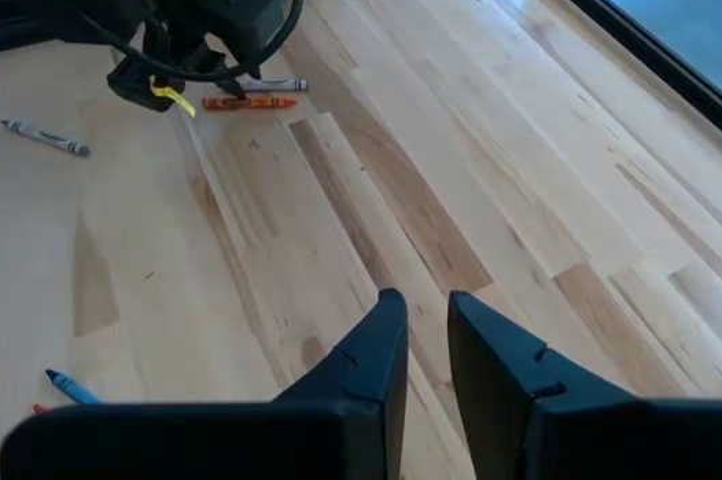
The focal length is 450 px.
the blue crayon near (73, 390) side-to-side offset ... left: 0.224 metres
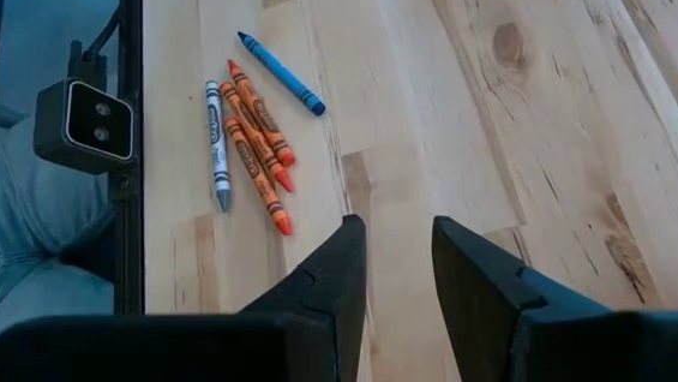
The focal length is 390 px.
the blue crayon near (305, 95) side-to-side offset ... left: 0.050 metres
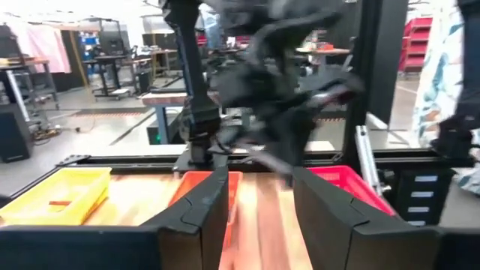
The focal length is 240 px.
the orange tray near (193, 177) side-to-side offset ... left: 0.107 metres
